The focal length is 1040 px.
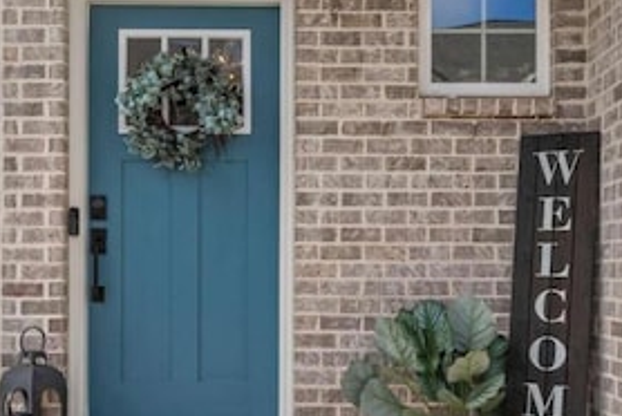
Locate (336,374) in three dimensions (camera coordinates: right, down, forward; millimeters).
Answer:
(120, 775, 4777)

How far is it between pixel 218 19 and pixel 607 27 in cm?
178

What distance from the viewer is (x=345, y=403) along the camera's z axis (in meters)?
4.77

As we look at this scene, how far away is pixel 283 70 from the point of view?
196 inches

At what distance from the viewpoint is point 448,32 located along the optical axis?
4942 mm

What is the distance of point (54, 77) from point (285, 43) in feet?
3.52

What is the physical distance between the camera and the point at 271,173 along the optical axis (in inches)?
195

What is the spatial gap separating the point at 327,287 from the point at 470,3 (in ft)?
4.91

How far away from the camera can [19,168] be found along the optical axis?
4775 millimetres

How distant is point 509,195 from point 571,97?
0.53 m

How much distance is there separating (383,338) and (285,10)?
5.35 feet

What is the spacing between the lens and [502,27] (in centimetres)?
495

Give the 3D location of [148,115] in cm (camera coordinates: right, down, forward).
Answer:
(-74, -42, 482)

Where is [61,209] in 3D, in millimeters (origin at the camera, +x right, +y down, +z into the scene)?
(-1139, 8, 4763)

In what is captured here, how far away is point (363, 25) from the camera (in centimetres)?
488

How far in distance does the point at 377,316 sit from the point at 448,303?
344 mm

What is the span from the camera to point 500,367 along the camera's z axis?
4.53 m

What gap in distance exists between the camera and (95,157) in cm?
494
